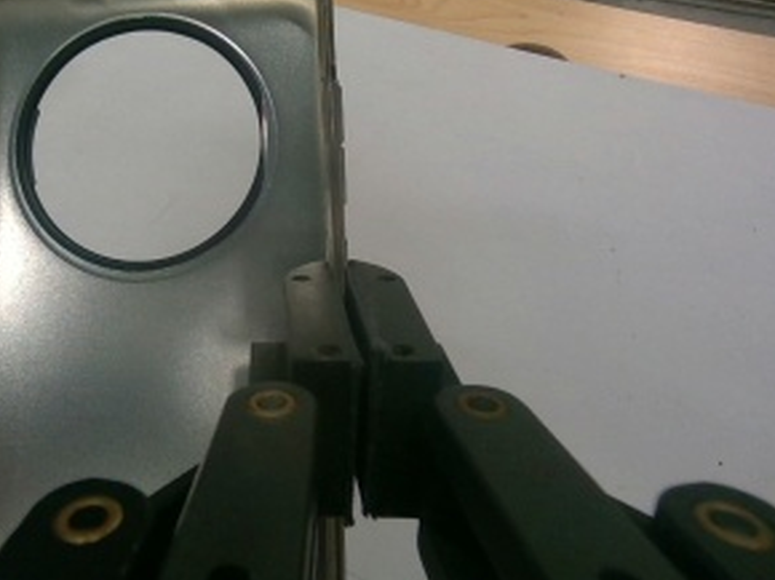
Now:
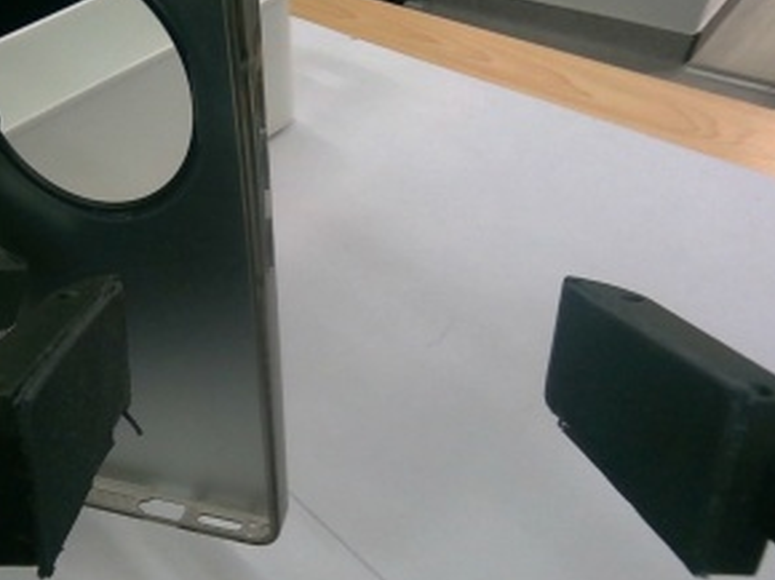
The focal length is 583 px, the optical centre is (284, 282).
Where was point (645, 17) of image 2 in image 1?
out of view
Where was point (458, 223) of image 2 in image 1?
[183, 112]
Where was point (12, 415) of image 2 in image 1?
on the gripper
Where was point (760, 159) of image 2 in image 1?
[452, 21]
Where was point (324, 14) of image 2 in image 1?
out of view
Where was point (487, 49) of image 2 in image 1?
out of view
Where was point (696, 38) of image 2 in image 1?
out of view
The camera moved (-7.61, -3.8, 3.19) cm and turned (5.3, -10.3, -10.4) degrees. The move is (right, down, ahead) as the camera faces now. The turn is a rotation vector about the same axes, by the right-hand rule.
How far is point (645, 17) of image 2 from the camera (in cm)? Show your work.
Same point in image 1: out of view, so can't triangulate
Depth by eye: about 143.1 cm
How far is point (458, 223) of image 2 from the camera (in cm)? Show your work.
Same point in image 1: (183, 112)
Lens distortion: small
With the camera's turn undone = (183, 112) rotated by (-5.3, 10.3, 10.4) degrees = (316, 165)
Shift in x = 316 - 458 = -142 px
Pixels from centre = 316 - 284 = 32 px
Depth = (focal length * move right - pixels from centre * move ahead) / shift = (583 * (-7.61) - 32 * 3.19) / (-142) = (-4436.63 - 102.08) / (-142) = -4538.71 / (-142) = 32.0 cm
